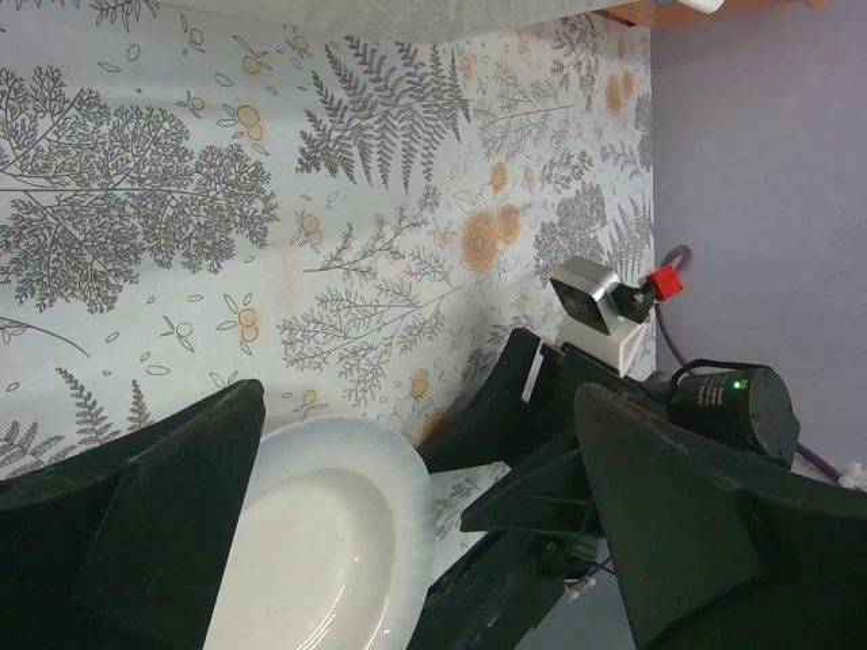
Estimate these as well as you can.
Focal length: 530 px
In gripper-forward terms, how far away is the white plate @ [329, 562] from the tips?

1 centimetre

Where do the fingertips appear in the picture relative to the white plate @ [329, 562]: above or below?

above

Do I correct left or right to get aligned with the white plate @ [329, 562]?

left

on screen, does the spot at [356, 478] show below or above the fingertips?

below

